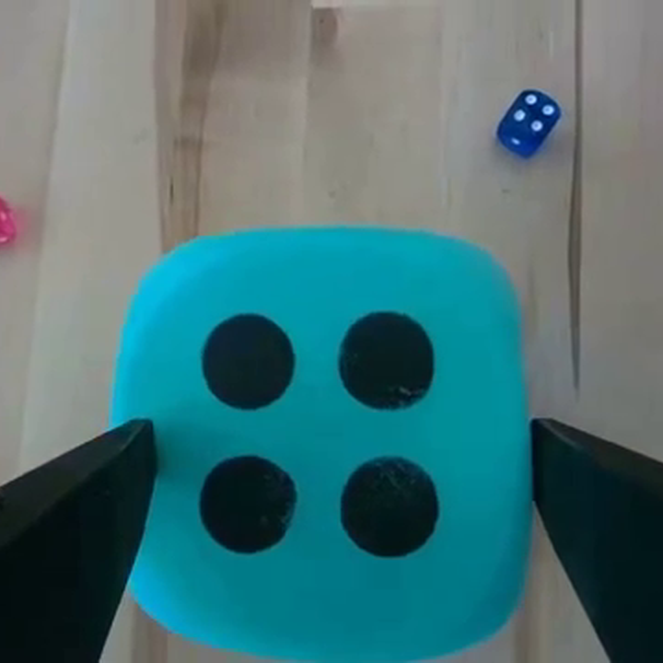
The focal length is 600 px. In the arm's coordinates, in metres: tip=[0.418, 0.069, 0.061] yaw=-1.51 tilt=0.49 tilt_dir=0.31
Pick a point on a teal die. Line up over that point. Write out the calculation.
Teal die: at (319, 459)
Going straight down, the gripper lands at: (345, 441)
Offset right in the image ≈ -0.004 m
Offset up in the image ≈ -0.003 m
Image right, in the arm's axes = (cos(yaw), sin(yaw)) = (cos(-1.51), sin(-1.51)) = (0.061, -0.998)
Image up, in the arm's axes = (-sin(yaw), cos(yaw)) = (0.998, 0.061)
Move = offset right * image right + offset up * image up = -0.004 * (0.061, -0.998) + (-0.003) * (0.998, 0.061) = (-0.003, 0.004) m
Target = tip + move = (0.418, 0.069) + (-0.003, 0.004) = (0.415, 0.073) m
Distance to move = sqrt((-0.003)^2 + 0.004^2) = 0.005 m
Lined up to begin with (within 0.02 m)? 0.005 < 0.02, so yes
